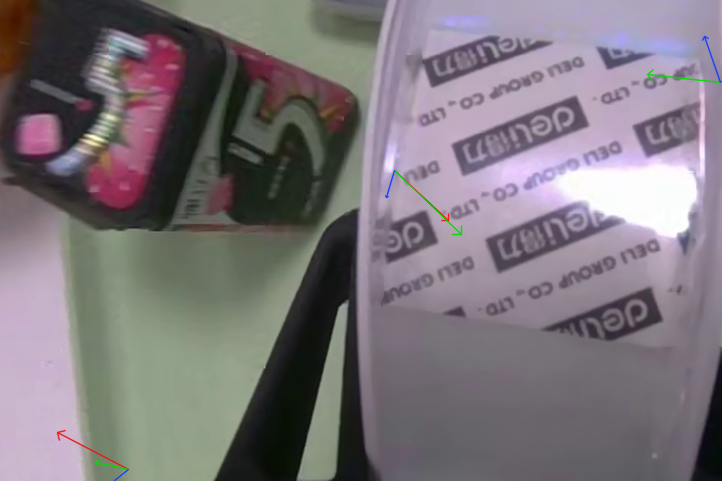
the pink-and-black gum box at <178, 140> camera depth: 15.0 cm.
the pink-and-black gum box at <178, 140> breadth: 4.2 cm.
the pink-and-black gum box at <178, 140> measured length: 8.1 cm.
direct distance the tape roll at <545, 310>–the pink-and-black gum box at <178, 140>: 9.8 cm.
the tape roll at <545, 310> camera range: 7.7 cm.
